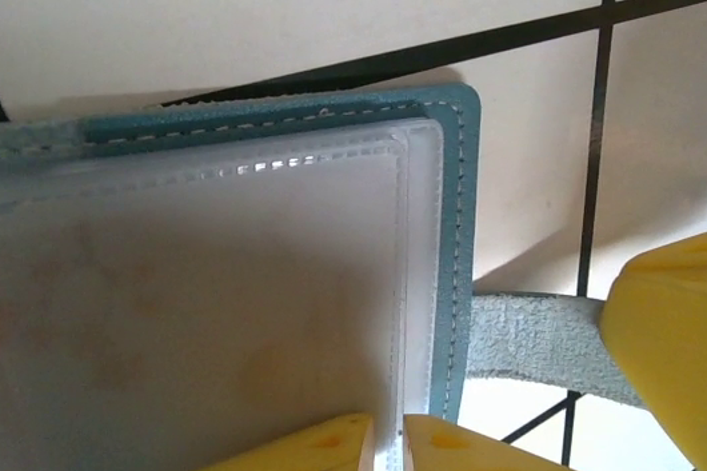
To face the grey fuzzy strap head-on, the hand should translate three centimetres to the right and zero centimetres up.
The grey fuzzy strap appears at a camera distance of eleven centimetres.
